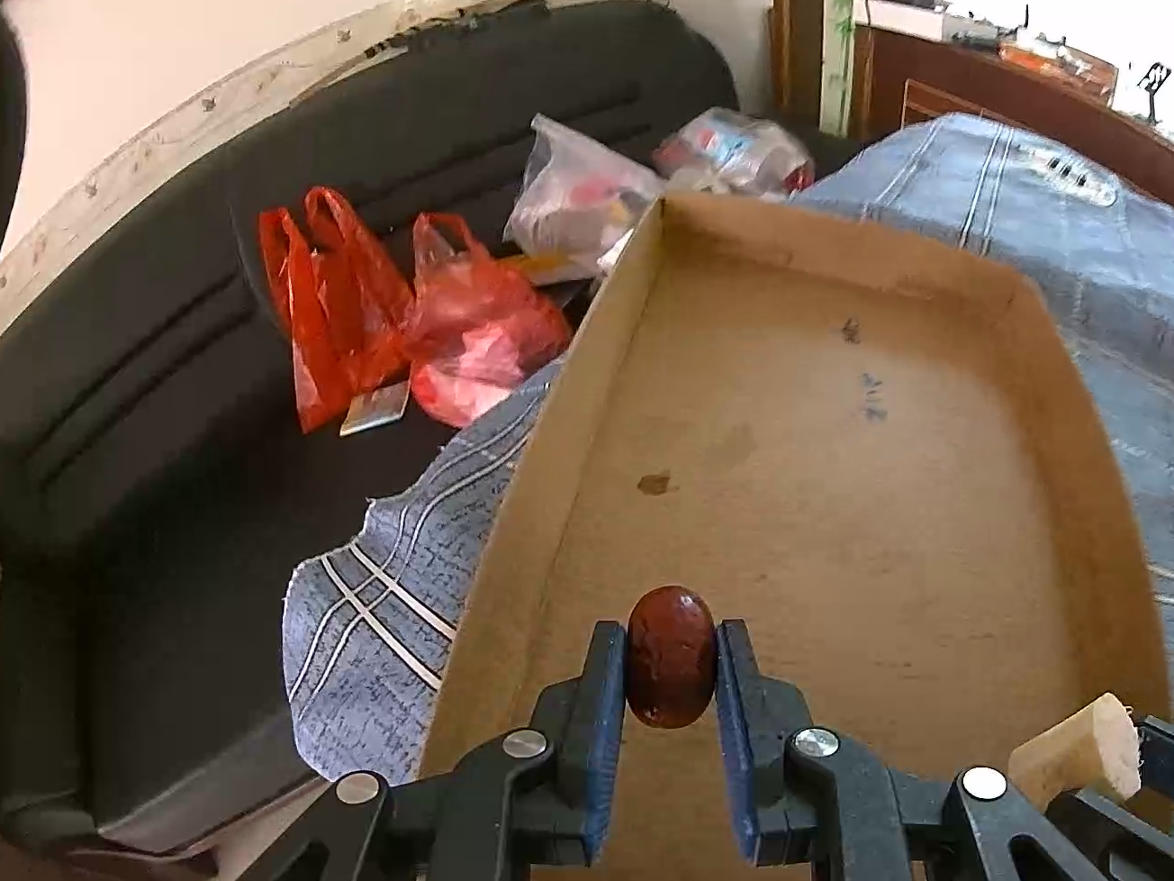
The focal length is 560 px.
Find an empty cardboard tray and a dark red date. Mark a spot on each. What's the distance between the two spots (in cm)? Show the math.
Empty cardboard tray: pixel (1099, 442), depth ≈ 17.6 cm
Dark red date: pixel (671, 668), depth ≈ 11.0 cm
Gap in the image plane ≈ 18.4 cm
Depth gap = 17.6 - 11.0 = 6.6 cm
Straight-line distance = √(gap in the image plane² + depth gap²) = √(18.4² + 6.6²) = 19.5 cm
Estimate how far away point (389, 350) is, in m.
0.761
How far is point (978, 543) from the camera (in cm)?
18.1
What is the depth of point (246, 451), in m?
0.735
